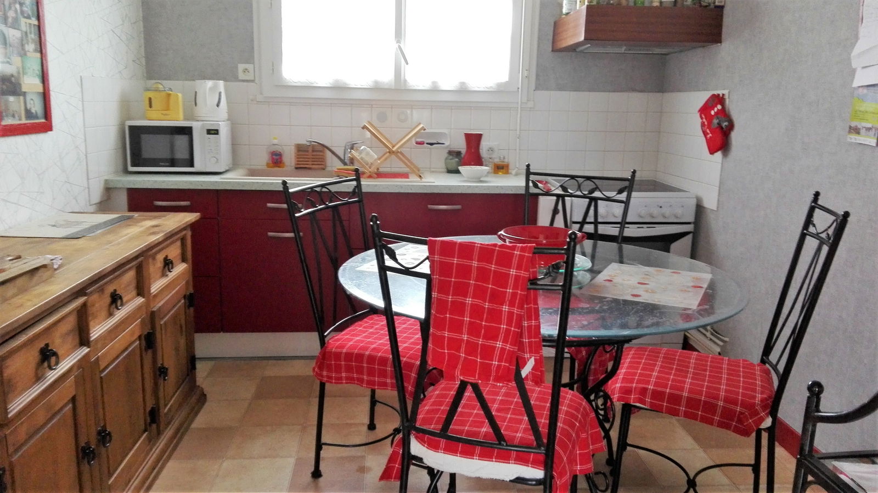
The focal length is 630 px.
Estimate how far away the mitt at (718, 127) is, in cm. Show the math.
Edges: (707, 97), (724, 148)
True size ≈ 24.4 cm
Size in pixels = √((724 − 707)² + (148 − 97)²) = 54 px
Distance from the camera = focal length × true size / size in pixels = 630 × 24.4 / 54 = 284.7 cm
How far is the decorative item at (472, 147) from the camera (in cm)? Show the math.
Edges: (472, 132), (472, 166)
True size ≈ 18.2 cm
Size in pixels = 166 − 132 = 34 px
Distance from the camera = focal length × true size / size in pixels = 630 × 18.2 / 34 = 337.2 cm
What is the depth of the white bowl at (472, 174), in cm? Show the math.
Edges: (458, 170), (489, 170)
True size ≈ 15.4 cm
Size in pixels = 489 − 458 = 31 px
Distance from the camera = focal length × true size / size in pixels = 630 × 15.4 / 31 = 313.0 cm
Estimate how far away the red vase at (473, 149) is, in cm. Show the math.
Edges: (472, 132), (472, 166)
True size ≈ 18.1 cm
Size in pixels = 166 − 132 = 34 px
Distance from the camera = focal length × true size / size in pixels = 630 × 18.1 / 34 = 335.4 cm
